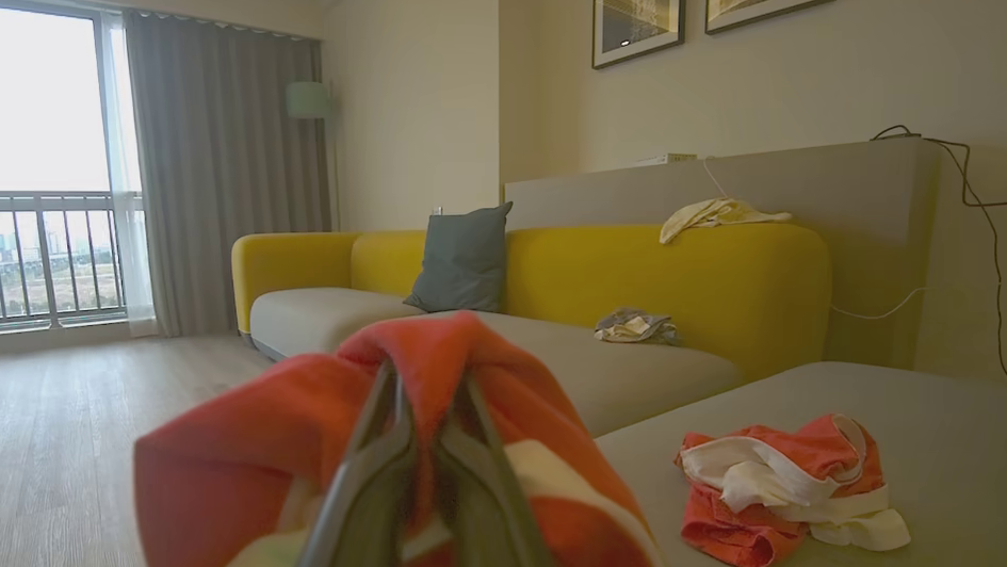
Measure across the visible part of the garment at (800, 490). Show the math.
True span ≈ 18.1 cm
Edges: (687, 506), (883, 480)
Apparent span = √((883 - 687)² + (506 - 480)²) = 198 px
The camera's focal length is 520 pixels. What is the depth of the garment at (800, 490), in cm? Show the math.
Depth = focal length · true span / apparent span = 520 · 18.1 / 198 = 47.5 cm
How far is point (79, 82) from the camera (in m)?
2.965
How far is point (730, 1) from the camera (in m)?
1.714
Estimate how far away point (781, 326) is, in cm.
123.5
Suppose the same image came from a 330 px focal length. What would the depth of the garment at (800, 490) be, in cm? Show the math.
Depth = focal length · true span / apparent span = 330 · 18.1 / 198 = 30.2 cm
